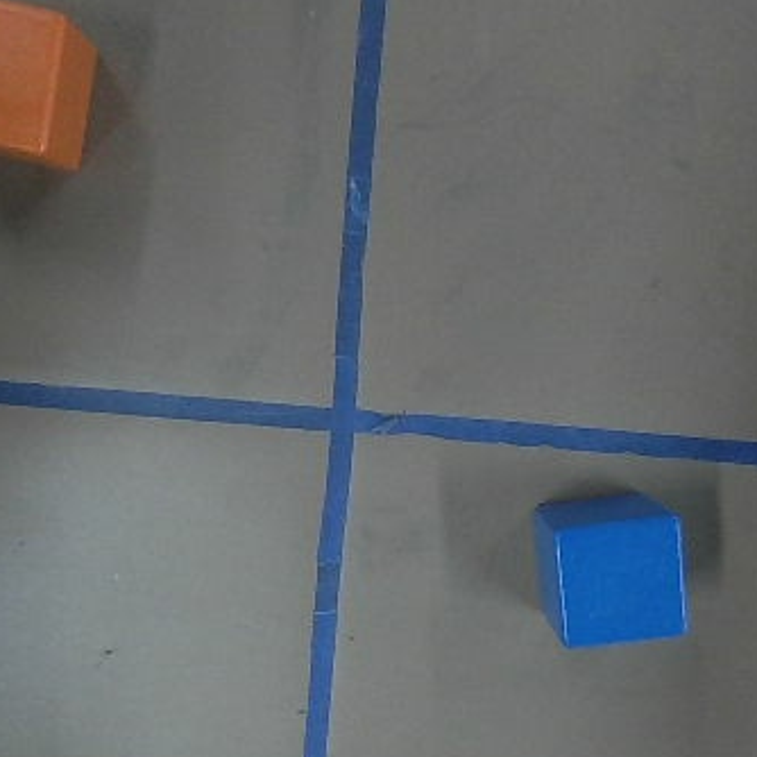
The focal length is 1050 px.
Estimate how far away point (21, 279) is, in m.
0.426
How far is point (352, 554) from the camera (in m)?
0.451
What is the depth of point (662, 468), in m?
0.448
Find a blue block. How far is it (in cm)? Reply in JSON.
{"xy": [610, 554], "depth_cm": 40.3}
